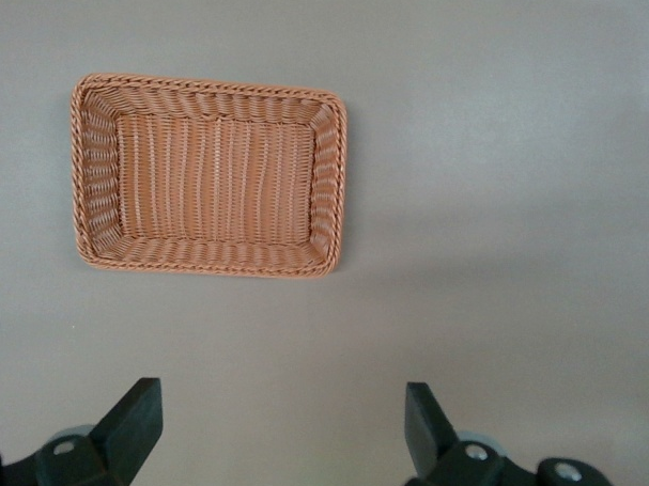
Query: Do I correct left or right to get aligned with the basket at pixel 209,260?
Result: Left
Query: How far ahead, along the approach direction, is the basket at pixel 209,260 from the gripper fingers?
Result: 40.8 centimeters
